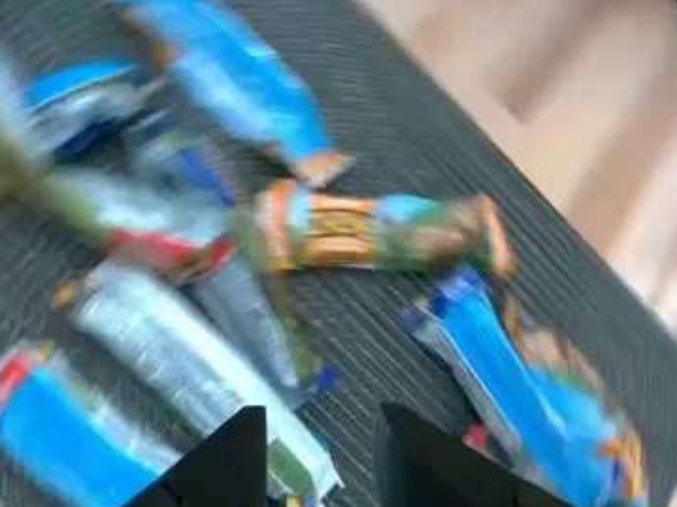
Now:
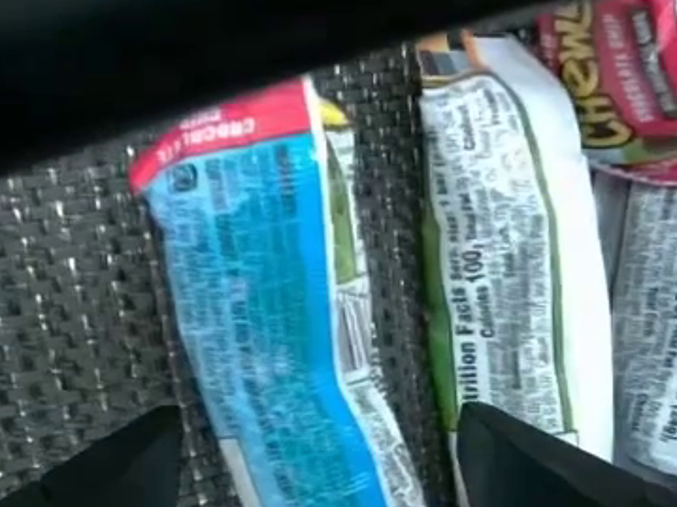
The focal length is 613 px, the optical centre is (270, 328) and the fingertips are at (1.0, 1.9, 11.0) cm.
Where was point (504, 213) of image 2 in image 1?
[148, 337]
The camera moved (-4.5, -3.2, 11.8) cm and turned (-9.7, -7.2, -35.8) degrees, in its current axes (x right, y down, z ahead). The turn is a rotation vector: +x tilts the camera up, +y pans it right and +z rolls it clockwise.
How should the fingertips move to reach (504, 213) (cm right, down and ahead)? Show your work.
In image 1: (148, 337)
Lens distortion: small
Without the rotation = (148, 337) rotated by (9.7, 7.2, 35.8) degrees = (270, 189)
Shift in x = 270 - 504 = -234 px
Pixels from centre = 270 - 270 = 0 px
Depth = (focal length · move right - pixels from centre · move ahead) / shift = (613 · (-4.5) - 0 · 11.8) / (-234) = (-2758.5 - 0) / (-234) = -2758.5 / (-234) = 11.8 cm
Right of the camera = (x - centre x) · depth / focal length = (504 - 270) · 11.8 / 613 = 4.5 cm
Down from the camera = (y - centre y) · depth / focal length = (213 - 328) · 11.8 / 613 = -2.2 cm
From the fingertips = (right, down, depth) - fingertips = (4.5, -2.2, 11.8) - (1.0, 1.9, 11.0) = (3.5, -4.1, 0.8) cm
Between the fingers? no
